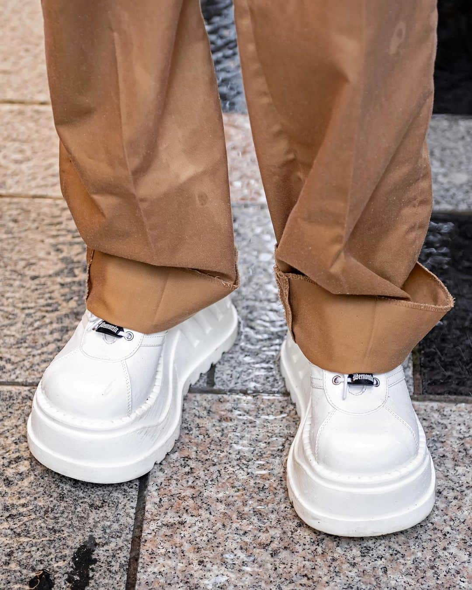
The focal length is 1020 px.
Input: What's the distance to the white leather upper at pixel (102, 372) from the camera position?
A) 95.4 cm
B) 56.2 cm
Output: A
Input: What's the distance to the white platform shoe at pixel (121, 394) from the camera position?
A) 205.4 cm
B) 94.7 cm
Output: B
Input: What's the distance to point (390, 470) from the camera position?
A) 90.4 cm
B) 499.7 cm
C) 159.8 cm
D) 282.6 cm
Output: A
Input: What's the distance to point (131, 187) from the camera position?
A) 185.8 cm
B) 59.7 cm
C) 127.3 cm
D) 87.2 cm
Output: D
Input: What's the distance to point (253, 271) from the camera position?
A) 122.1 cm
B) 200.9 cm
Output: A
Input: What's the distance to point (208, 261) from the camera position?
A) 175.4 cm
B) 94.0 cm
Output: B
